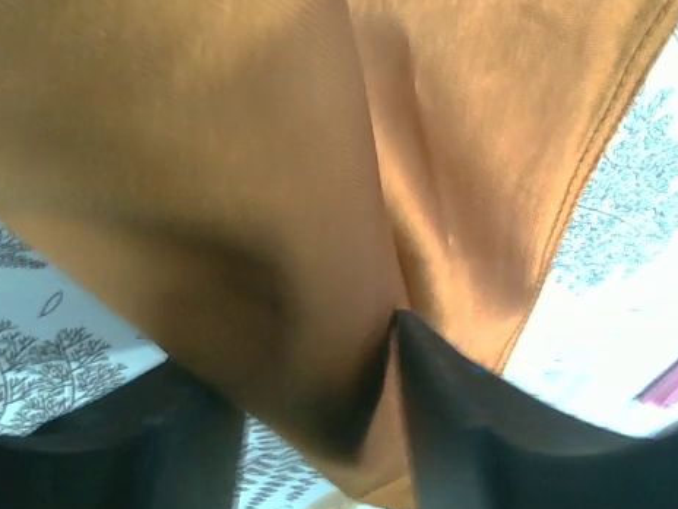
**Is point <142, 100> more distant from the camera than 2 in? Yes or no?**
Yes.

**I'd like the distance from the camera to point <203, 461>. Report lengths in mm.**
91 mm.

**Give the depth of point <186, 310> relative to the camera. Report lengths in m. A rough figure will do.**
0.11 m.

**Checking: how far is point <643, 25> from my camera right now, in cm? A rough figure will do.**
14 cm.

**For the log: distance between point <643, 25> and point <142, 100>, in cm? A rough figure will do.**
12 cm.

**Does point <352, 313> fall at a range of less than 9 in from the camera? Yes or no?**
Yes.

